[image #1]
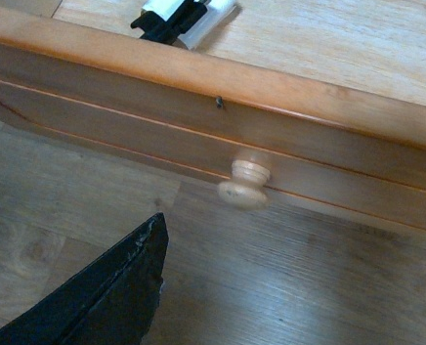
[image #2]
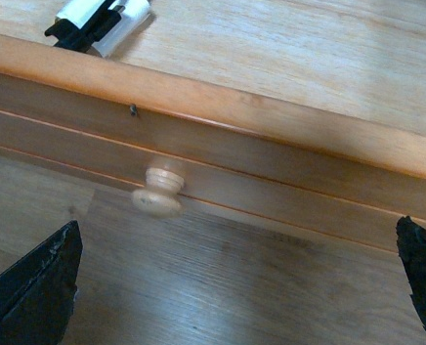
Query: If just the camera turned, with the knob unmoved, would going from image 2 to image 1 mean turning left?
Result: yes
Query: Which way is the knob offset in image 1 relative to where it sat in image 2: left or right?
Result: right
